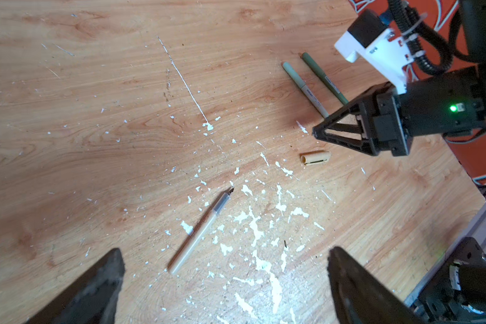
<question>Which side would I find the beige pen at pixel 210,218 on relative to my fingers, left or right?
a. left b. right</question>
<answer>a.</answer>
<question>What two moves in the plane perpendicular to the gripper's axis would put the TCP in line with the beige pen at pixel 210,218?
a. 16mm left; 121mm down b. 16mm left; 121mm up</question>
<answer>a.</answer>
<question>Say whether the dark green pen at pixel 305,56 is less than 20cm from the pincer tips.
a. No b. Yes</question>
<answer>a.</answer>
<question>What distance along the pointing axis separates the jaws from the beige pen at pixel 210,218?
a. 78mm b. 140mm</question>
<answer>b.</answer>
